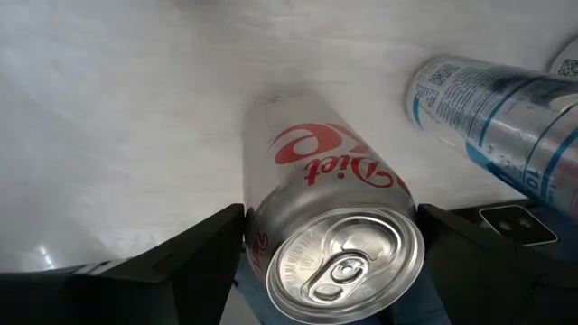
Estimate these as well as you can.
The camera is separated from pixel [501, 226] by 25.7 centimetres.
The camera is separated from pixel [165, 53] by 17.3 centimetres.
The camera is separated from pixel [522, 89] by 12.3 centimetres.
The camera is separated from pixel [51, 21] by 15.7 centimetres.
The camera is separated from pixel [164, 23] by 16.7 centimetres.
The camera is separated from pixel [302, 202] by 8.8 centimetres.
